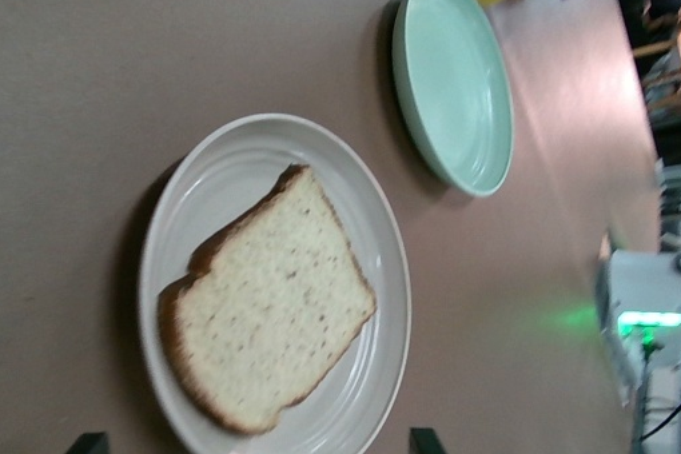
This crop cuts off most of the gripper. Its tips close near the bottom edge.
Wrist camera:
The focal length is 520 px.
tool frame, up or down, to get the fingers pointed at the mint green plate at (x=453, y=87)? up
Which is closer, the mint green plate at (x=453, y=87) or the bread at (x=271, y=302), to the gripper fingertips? the bread
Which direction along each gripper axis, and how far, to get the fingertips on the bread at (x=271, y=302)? left 0.1 inches, up 0.9 inches, forward 4.6 inches
